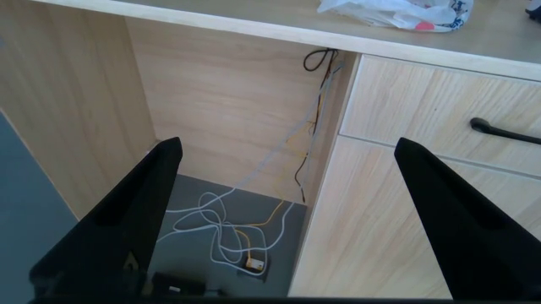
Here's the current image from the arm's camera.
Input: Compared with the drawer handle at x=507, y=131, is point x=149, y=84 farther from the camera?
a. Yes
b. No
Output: a. Yes
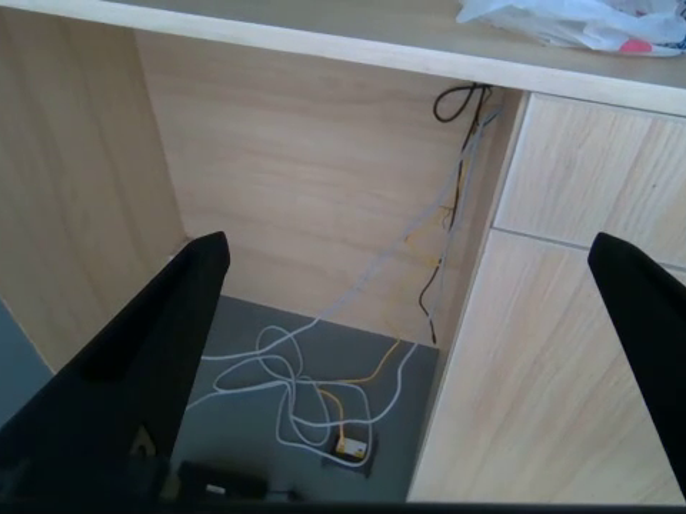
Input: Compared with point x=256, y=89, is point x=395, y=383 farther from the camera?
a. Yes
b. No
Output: a. Yes
